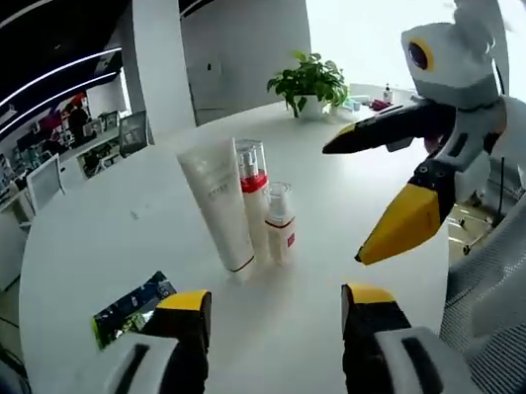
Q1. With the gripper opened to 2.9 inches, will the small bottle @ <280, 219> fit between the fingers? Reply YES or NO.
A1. YES

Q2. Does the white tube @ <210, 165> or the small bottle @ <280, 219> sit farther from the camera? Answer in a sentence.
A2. It would be the small bottle.

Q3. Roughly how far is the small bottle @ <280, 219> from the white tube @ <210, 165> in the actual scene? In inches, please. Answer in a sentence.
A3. It comes to 3.9 inches.

